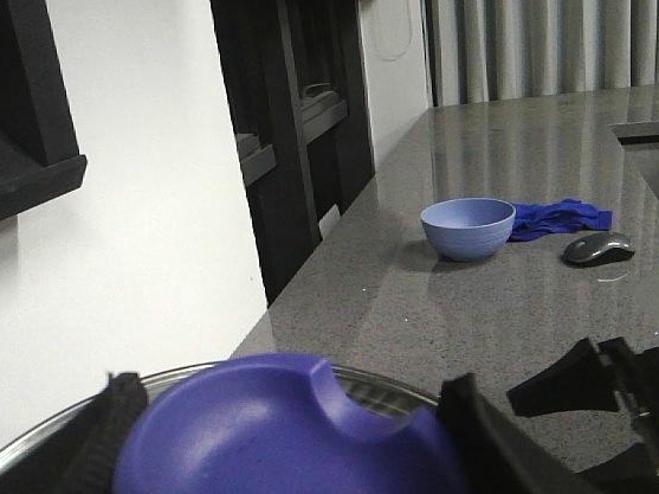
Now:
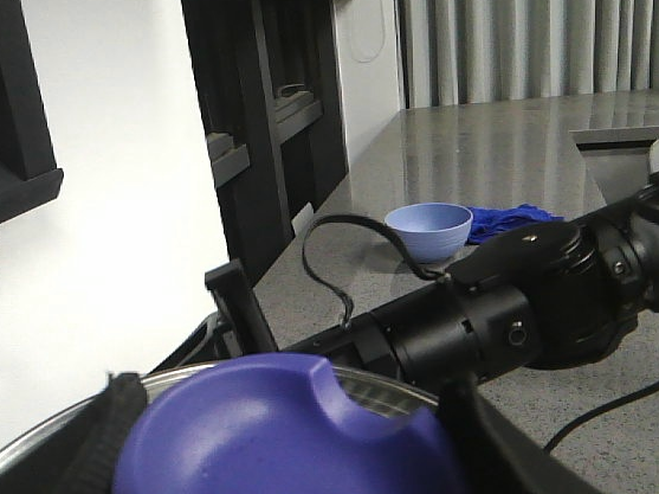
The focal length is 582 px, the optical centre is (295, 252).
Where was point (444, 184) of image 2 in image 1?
[478, 181]
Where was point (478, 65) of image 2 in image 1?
[509, 61]
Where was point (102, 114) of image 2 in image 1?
[127, 102]
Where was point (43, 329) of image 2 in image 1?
[66, 329]
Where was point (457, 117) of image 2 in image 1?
[487, 114]
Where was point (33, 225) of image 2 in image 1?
[55, 218]
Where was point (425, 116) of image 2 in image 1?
[454, 114]
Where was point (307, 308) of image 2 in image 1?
[340, 309]
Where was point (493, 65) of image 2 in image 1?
[525, 61]
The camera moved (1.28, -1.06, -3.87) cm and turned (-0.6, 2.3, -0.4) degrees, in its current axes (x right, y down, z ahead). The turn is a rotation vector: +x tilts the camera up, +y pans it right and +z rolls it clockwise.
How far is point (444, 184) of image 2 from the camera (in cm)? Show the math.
Same point in image 1: (478, 181)
Lens distortion: small
Corrected for the turn = (478, 181) rotated by (0.6, -2.3, 0.4) degrees = (453, 177)
Shift in x = 453 − 444 = 9 px, too small to triangulate
Depth by eye ≈ 137.7 cm
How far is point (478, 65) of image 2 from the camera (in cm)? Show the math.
Same point in image 1: (509, 61)
Lens distortion: small
Corrected for the turn = (509, 61) rotated by (0.6, -2.3, 0.4) degrees = (485, 58)
Shift in x = 485 − 478 = 7 px, too small to triangulate
Depth by eye ≈ 231.0 cm
